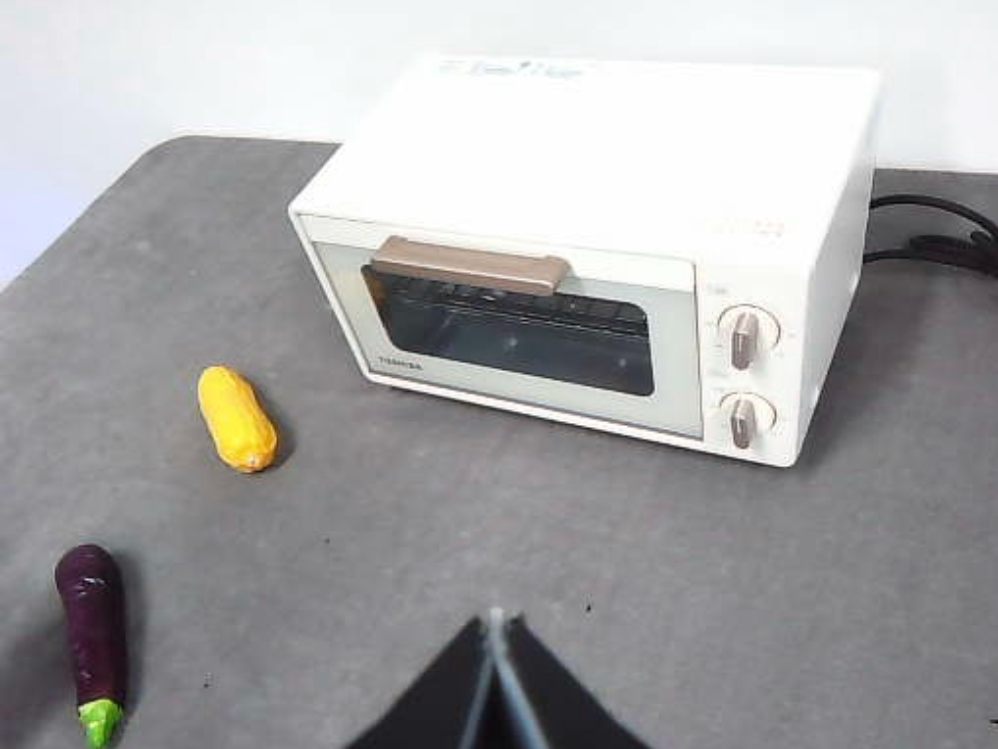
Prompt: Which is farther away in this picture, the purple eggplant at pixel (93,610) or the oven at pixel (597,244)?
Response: That would be the purple eggplant.

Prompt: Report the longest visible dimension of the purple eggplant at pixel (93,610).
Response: Around 14.8 centimetres long.

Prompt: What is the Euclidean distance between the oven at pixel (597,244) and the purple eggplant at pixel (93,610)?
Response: I'd say 44.1 centimetres.

